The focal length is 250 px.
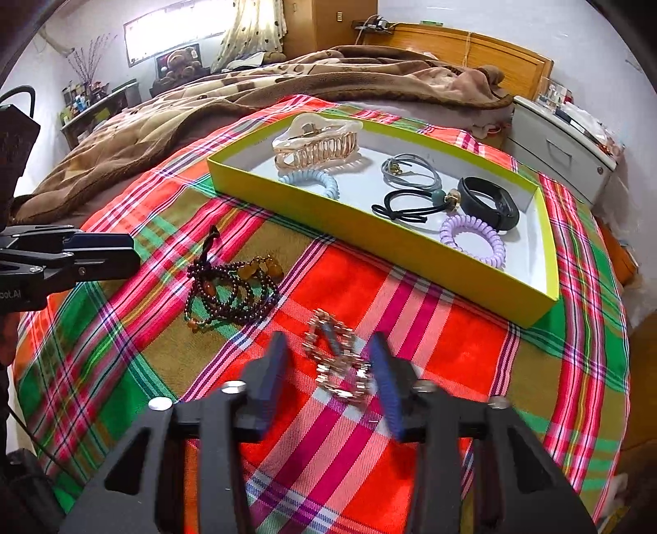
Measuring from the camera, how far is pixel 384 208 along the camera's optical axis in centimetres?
18.2

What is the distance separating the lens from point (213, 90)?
26.84 inches

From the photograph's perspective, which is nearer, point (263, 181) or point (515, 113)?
point (263, 181)

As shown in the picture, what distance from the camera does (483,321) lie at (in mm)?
128

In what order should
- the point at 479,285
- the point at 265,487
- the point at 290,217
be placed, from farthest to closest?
the point at 290,217
the point at 479,285
the point at 265,487

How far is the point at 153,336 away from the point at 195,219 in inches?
4.13

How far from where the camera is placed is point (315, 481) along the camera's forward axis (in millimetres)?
84

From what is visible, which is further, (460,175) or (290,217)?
(460,175)

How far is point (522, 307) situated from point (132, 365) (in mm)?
233

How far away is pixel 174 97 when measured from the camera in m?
0.846

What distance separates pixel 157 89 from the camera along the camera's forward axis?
1.285m

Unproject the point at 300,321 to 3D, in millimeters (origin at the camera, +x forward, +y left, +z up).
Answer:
(133, 14, -25)

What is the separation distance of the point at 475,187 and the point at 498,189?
0.95 inches

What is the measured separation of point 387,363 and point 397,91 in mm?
628

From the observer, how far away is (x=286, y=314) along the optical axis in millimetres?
136

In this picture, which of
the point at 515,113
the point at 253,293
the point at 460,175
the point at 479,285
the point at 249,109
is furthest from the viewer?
the point at 515,113

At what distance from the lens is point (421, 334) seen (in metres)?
0.128

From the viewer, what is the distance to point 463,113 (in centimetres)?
52.5

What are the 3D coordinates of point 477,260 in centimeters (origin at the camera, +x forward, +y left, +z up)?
(11.4, -7.8, 0.8)

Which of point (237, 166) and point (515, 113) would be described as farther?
point (515, 113)

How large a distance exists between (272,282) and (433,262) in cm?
9.4

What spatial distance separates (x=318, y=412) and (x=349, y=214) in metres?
0.107

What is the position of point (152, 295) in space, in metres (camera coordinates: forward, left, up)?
(0.145, 0.121, -0.013)
